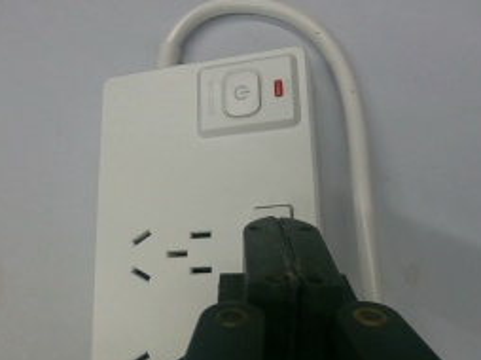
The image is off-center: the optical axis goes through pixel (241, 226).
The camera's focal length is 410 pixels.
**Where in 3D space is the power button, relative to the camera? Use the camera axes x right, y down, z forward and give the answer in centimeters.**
(0.0, -4.9, 15.0)

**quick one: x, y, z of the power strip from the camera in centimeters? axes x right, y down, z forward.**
(-1.1, -1.3, 14.9)

